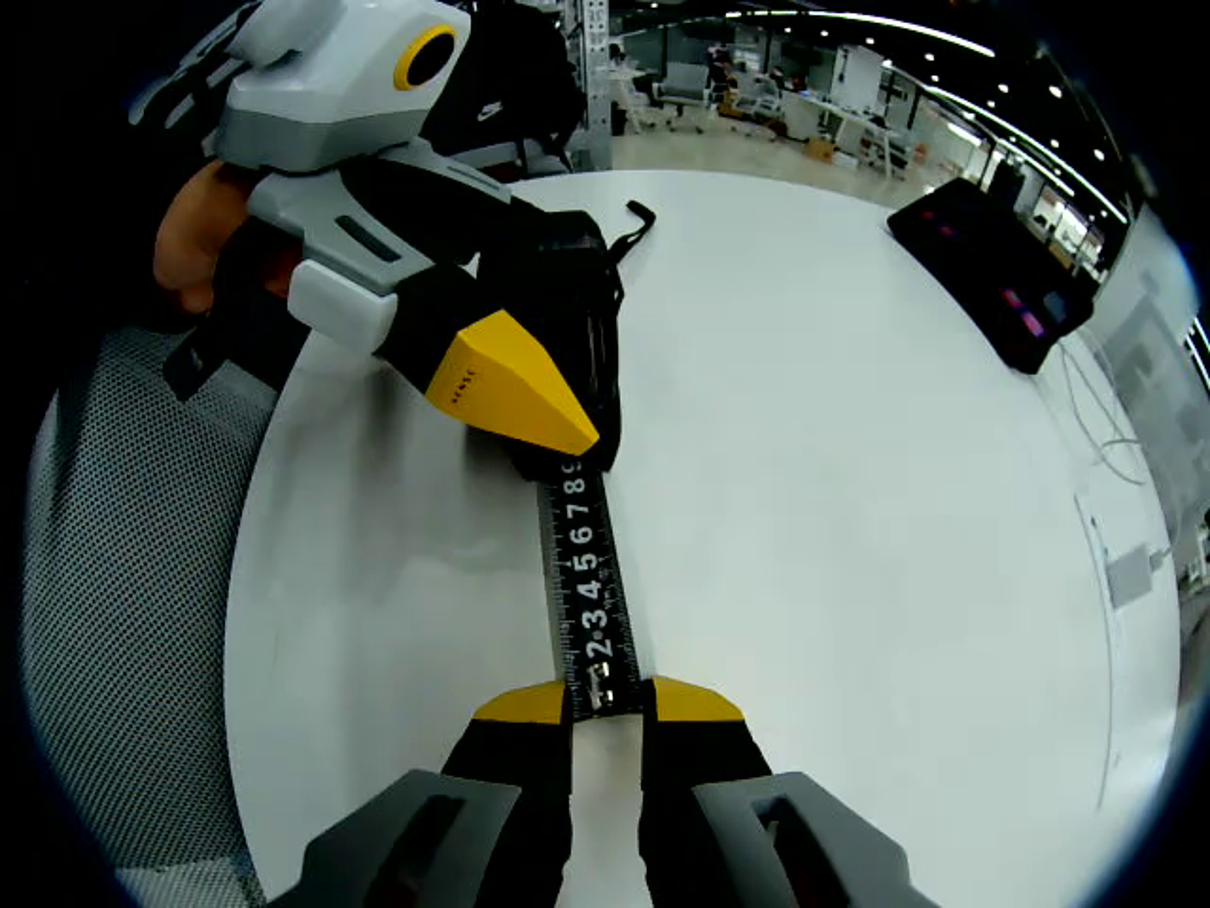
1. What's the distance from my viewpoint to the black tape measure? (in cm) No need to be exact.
roughly 12cm
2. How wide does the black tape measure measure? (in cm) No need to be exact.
roughly 2cm
